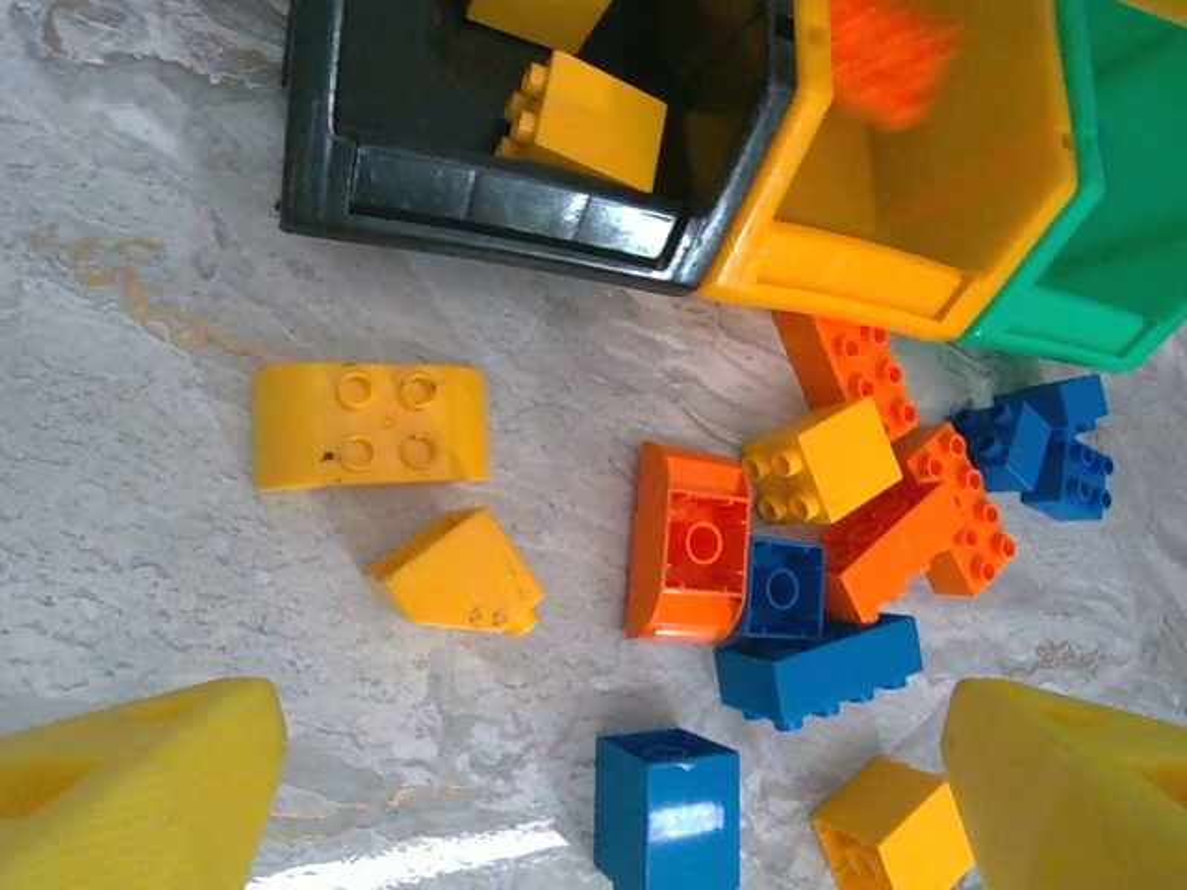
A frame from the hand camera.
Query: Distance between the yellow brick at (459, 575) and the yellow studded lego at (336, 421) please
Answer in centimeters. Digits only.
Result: 5.0
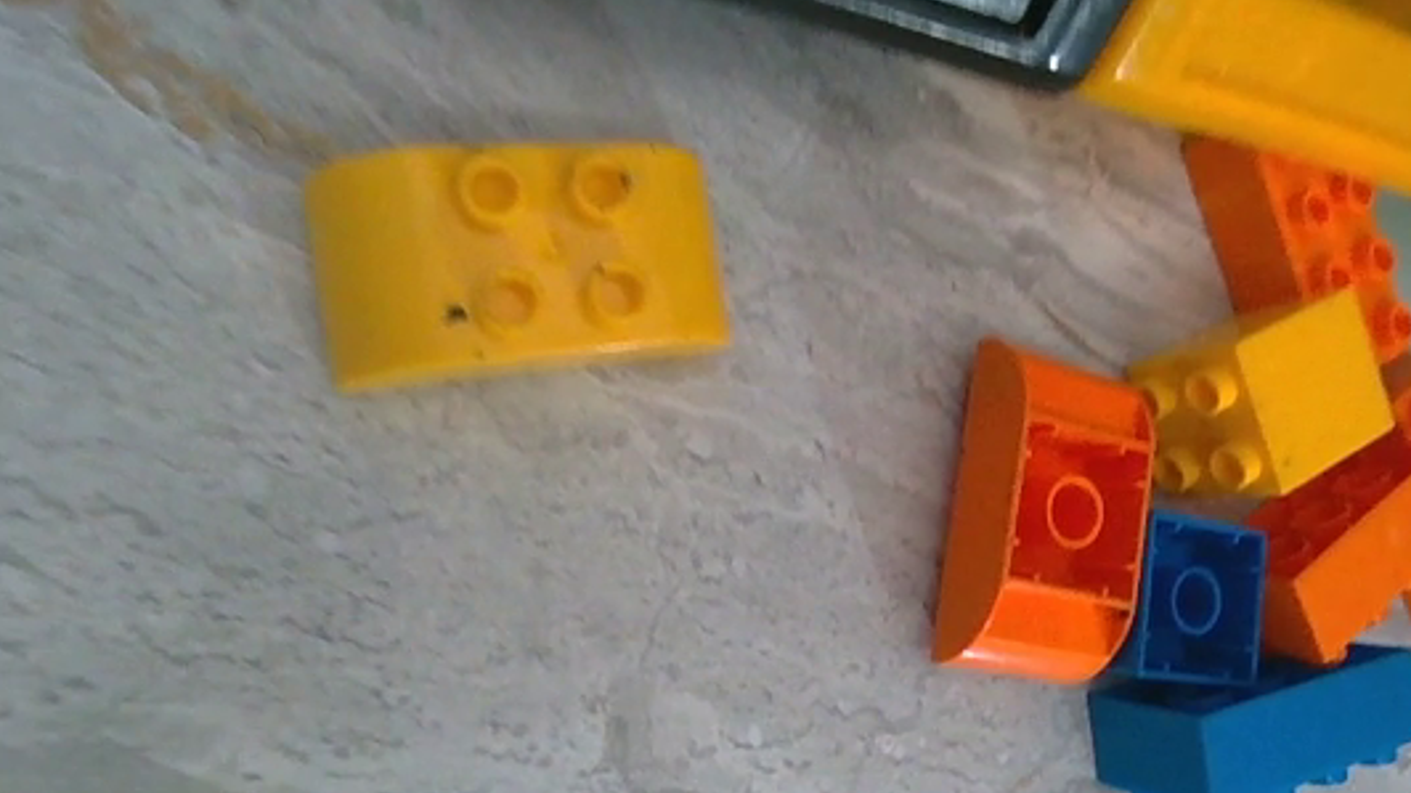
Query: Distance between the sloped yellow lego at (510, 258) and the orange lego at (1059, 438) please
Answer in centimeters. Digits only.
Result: 10.1
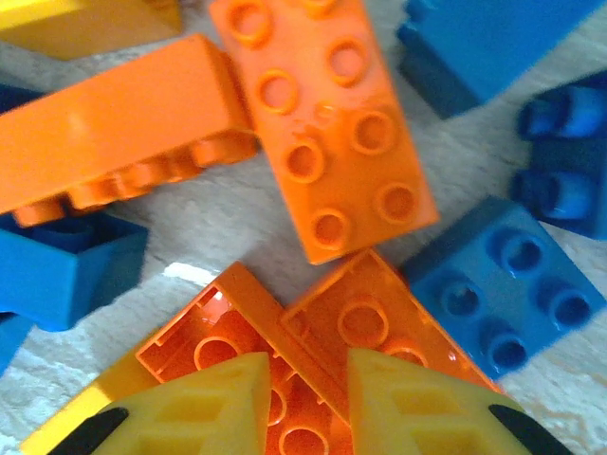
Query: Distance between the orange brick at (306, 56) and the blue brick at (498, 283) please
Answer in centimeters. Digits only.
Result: 6.6
